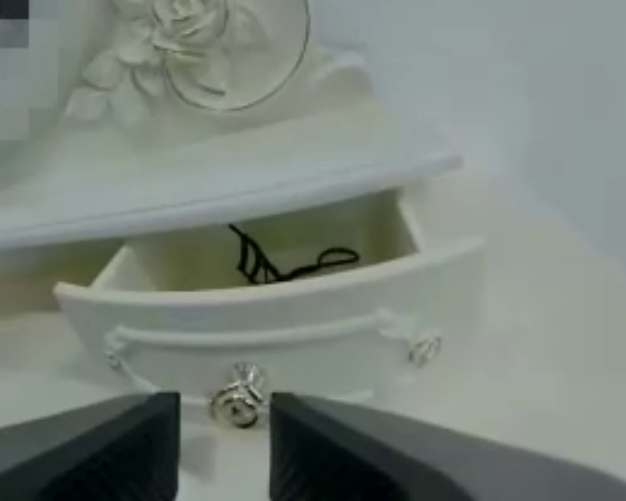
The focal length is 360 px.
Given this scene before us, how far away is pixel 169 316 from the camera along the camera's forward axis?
135 millimetres

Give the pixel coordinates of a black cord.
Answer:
[258,270]

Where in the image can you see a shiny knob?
(234, 403)

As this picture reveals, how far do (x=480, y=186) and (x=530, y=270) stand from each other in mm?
110

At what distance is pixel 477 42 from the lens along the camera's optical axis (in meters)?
0.25

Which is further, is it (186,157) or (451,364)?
(186,157)

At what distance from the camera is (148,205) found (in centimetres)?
16.2

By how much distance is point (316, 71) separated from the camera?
247mm

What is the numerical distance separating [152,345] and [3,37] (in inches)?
12.82

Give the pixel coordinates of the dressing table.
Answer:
(605, 323)

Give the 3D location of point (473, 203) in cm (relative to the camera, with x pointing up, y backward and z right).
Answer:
(3.7, -30.1, 13.4)

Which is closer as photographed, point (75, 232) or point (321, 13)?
point (75, 232)

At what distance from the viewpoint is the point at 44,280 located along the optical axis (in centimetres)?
28.7

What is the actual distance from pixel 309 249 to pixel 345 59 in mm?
140

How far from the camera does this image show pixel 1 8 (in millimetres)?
206

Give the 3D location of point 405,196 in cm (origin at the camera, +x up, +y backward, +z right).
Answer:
(2.6, -18.2, 4.6)

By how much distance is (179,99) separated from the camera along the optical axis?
0.25 metres

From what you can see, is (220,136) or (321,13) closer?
(321,13)

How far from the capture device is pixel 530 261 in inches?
9.22

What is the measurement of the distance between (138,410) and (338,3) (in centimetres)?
26.6
